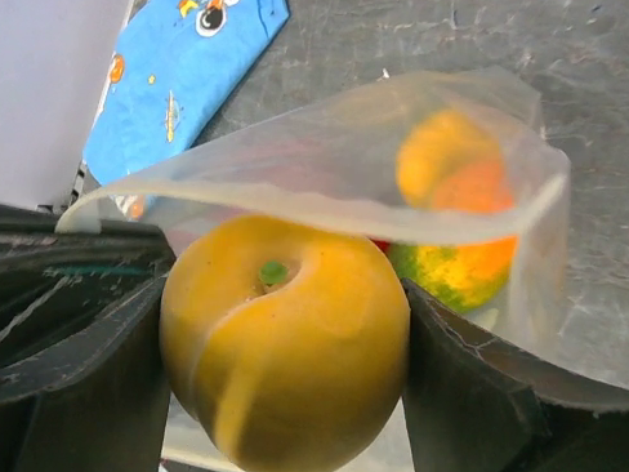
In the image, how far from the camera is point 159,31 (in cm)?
52.0

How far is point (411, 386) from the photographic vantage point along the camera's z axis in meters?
0.124

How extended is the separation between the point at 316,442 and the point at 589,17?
0.313m

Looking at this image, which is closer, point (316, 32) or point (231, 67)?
point (316, 32)

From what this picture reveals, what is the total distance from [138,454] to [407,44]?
34.5 centimetres

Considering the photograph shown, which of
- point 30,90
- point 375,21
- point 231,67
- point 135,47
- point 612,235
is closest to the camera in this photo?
point 612,235

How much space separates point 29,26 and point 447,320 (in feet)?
2.076

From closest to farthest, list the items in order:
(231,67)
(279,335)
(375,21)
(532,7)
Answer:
(279,335) < (532,7) < (375,21) < (231,67)

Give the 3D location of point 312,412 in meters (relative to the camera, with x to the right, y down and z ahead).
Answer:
(0.000, 0.035, 0.100)

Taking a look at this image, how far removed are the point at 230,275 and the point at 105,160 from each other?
53.6 cm

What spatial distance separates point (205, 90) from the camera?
18.17 inches

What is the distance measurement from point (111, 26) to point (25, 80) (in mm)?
124

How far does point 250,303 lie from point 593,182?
0.272m

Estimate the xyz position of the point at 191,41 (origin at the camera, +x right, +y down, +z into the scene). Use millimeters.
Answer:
(-119, -187, 476)

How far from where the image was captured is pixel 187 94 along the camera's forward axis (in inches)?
18.65

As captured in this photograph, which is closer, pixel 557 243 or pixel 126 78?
pixel 557 243

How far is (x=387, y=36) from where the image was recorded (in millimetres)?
381

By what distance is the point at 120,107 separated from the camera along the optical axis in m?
0.567

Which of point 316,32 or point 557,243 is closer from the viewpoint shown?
point 557,243

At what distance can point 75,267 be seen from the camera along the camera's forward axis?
0.468ft

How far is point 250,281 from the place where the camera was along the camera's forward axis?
11.3cm

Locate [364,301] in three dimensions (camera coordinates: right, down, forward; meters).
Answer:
(0.010, 0.014, 0.107)

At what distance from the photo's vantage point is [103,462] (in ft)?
0.274
